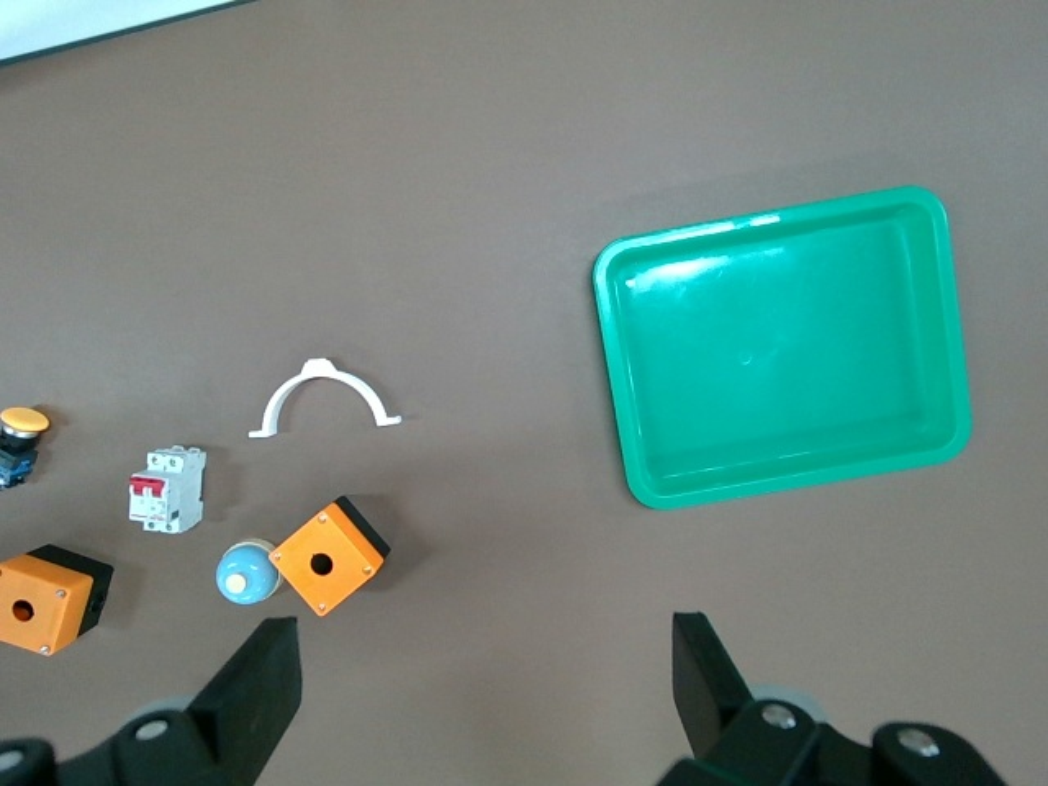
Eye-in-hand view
(1) Am I right that the green tray is wider than 400 mm? Yes or no?
Solution: No
(2) Quick one: depth of the white curved bracket? Give it in millimeters. Just the number.
Solution: 625
(3) Say the depth of the green tray. Give it in millimeters. Just the number.
Solution: 624
